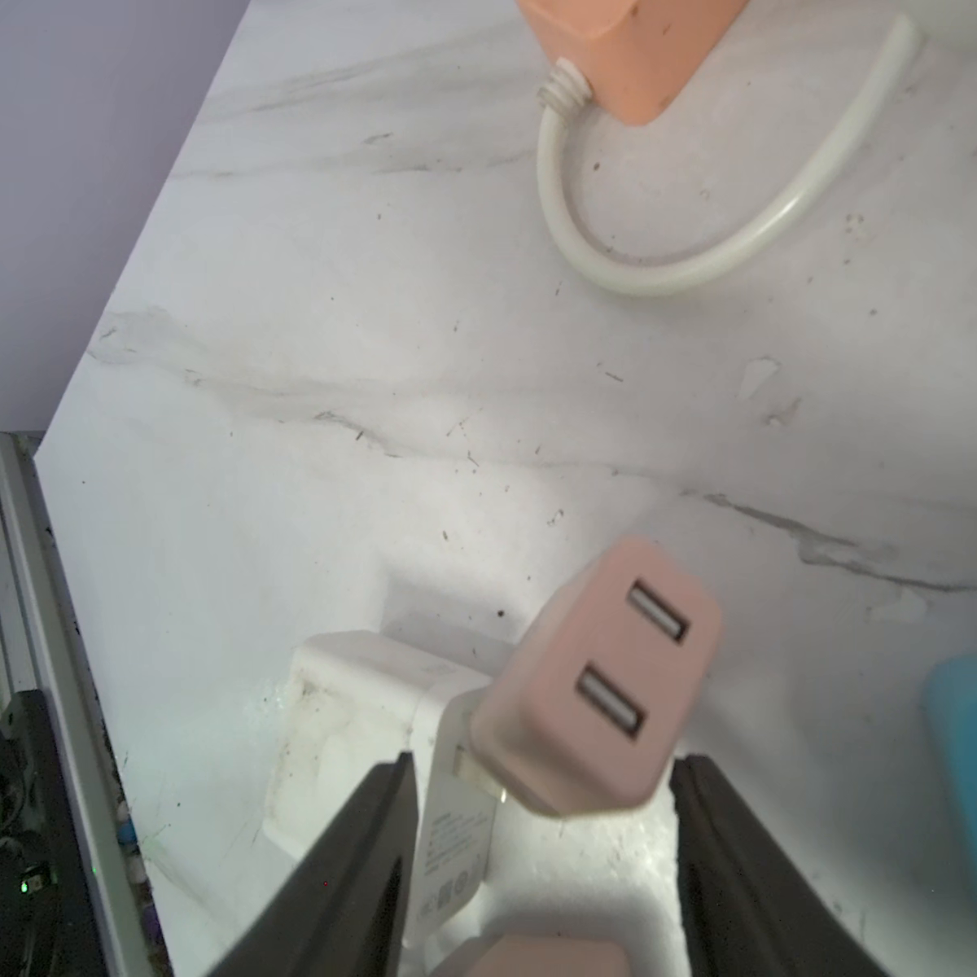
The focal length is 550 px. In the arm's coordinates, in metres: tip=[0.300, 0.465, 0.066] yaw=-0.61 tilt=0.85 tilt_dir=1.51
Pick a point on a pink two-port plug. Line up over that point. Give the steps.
Pink two-port plug: at (596, 693)
Going straight down, the gripper lands at: (540, 789)
Error right in the picture ≈ 0.014 m
Error up in the picture ≈ 0.017 m
Picture right, in the arm's axes = (cos(yaw), sin(yaw)) = (cos(-0.61), sin(-0.61)) = (0.820, -0.573)
Picture up, in the arm's axes = (-sin(yaw), cos(yaw)) = (0.573, 0.820)
Move = error right × picture right + error up × picture up = 0.014 × (0.820, -0.573) + 0.017 × (0.573, 0.820) = (0.021, 0.006) m
Target = tip + move = (0.300, 0.465) + (0.021, 0.006) = (0.321, 0.471) m
Length of the move = √(0.021² + 0.006²) = 0.022 m
Lined up before the move (within 0.02 m)? 0.022 ≥ 0.02, so no
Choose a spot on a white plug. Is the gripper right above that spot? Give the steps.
White plug: at (374, 702)
Going straight down, the gripper lands at: (540, 789)
Error right in the picture ≈ -0.057 m
Error up in the picture ≈ 0.008 m
Picture right, in the arm's axes = (cos(yaw), sin(yaw)) = (cos(-0.61), sin(-0.61)) = (0.820, -0.573)
Picture up, in the arm's axes = (-sin(yaw), cos(yaw)) = (0.573, 0.820)
Move = error right × picture right + error up × picture up = -0.057 × (0.820, -0.573) + 0.008 × (0.573, 0.820) = (-0.042, 0.039) m
Target = tip + move = (0.300, 0.465) + (-0.042, 0.039) = (0.258, 0.504) m
Length of the move = √((-0.042)² + 0.039²) = 0.057 m
Lined up (within 0.02 m)? 0.057 ≥ 0.02, so no
